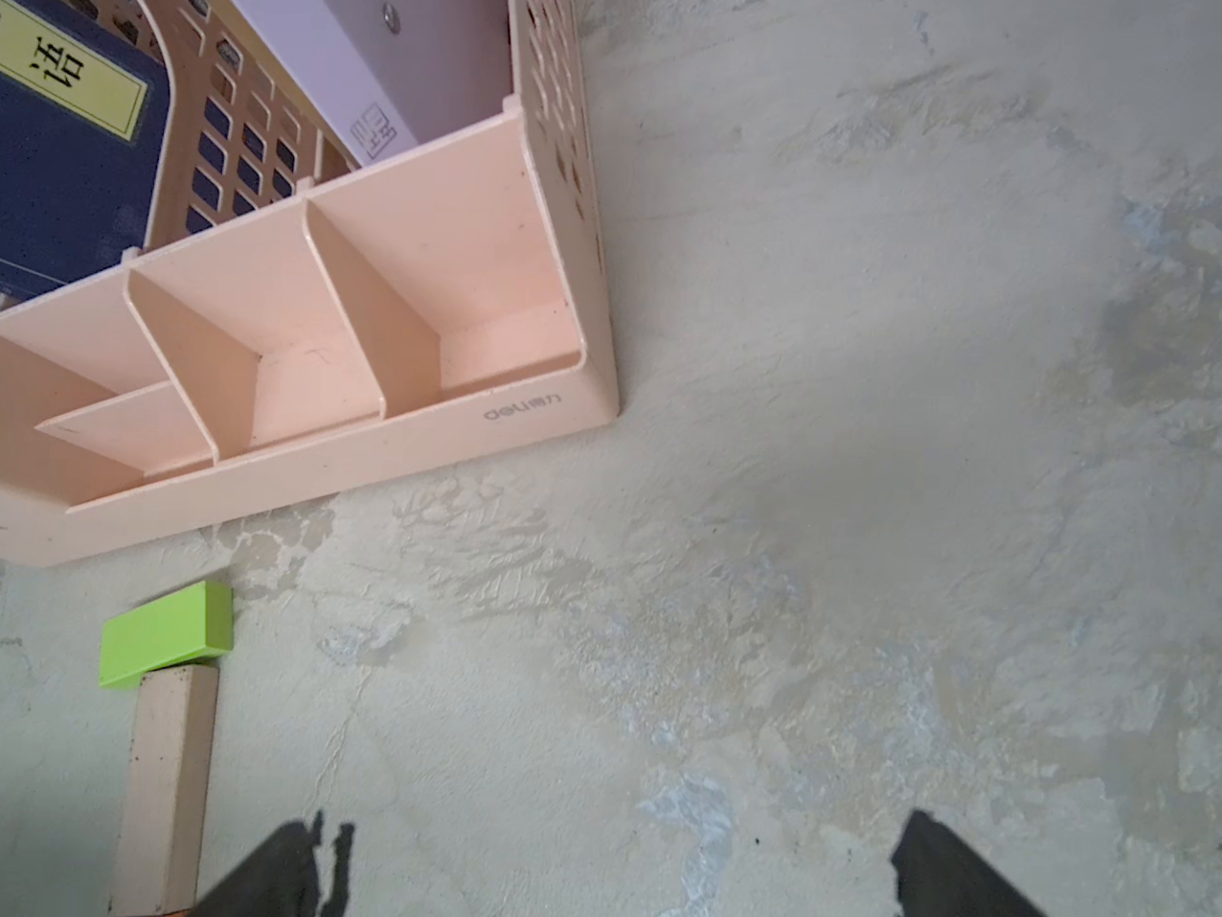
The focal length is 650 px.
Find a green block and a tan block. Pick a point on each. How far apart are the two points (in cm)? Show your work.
Green block: at (165, 631), depth ~ 29.2 cm
Tan block: at (165, 793), depth ~ 26.6 cm
Difference in the image plane ~ 6.0 cm
Depth difference = 29.2 - 26.6 = 2.6 cm
Total distance = sqrt(difference in the image plane**2 + depth difference**2) = sqrt(6.0**2 + 2.6**2) = 6.5 cm
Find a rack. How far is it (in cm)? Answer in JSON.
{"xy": [257, 456], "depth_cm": 26.3}
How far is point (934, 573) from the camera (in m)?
0.22
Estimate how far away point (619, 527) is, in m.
0.26
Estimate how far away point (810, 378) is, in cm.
25.1
